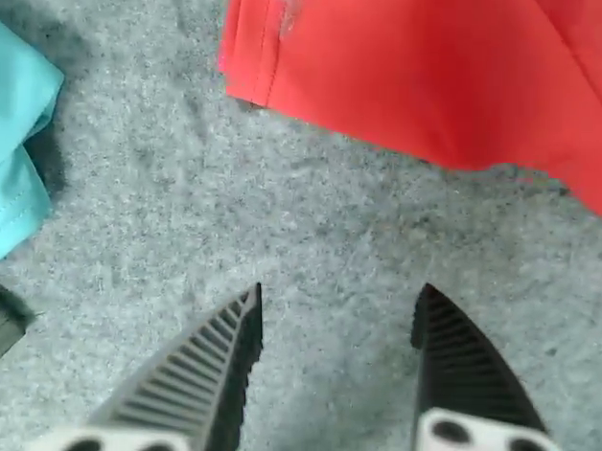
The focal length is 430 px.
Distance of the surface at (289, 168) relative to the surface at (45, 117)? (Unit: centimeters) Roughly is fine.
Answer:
approx 11 centimeters
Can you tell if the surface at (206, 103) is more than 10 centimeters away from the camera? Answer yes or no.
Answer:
Yes.
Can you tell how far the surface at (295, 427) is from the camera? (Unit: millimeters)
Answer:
Approximately 248 millimeters.
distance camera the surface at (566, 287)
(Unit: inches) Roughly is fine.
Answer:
Looks like 9 inches.
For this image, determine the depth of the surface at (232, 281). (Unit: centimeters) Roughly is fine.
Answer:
22 centimeters or so.
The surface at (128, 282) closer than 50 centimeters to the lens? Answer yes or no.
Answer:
Yes.
